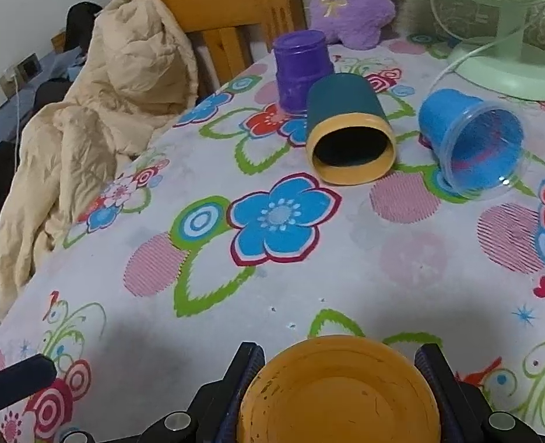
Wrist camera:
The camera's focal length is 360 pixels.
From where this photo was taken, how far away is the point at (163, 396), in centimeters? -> 19.7 centimeters.
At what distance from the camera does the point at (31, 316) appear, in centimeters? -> 27.6 centimeters.
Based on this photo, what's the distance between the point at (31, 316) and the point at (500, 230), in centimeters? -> 40.2 centimeters.
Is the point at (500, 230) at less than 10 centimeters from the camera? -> Nope.
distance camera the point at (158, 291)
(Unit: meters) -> 0.254 meters.
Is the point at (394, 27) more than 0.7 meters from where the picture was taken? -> Nope.
